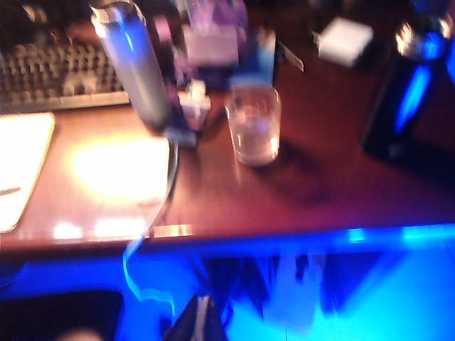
* **the cup offset from the jaw tips along pointing direction:** 16.6 in
* **L/R of the cup w.r.t. gripper:** right
